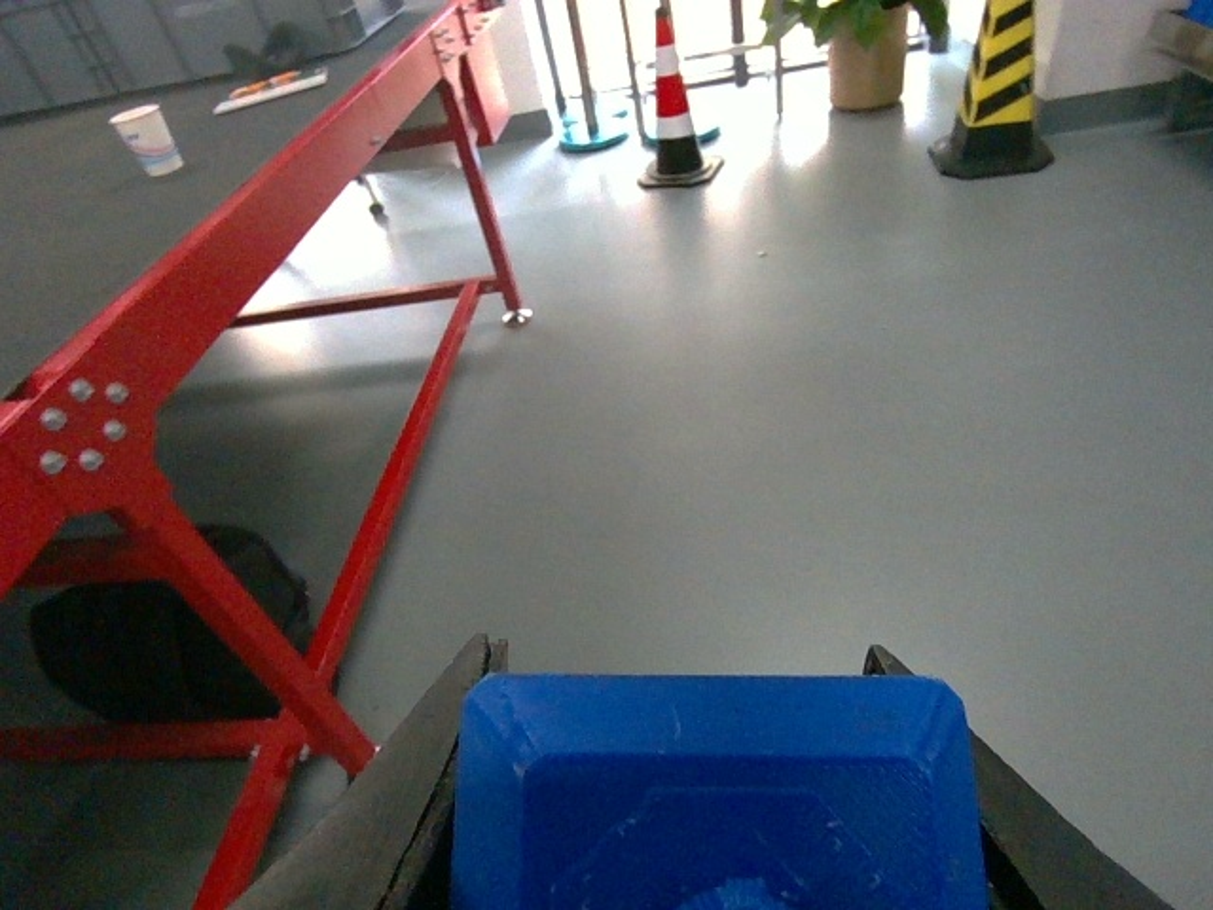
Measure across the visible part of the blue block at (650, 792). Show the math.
True size ≈ 4.7 cm
Edge pixels: (457, 792), (975, 792)
Size in the image = 975 − 457 = 518 px
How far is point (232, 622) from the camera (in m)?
0.899
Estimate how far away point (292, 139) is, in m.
1.161
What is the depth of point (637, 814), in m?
0.061
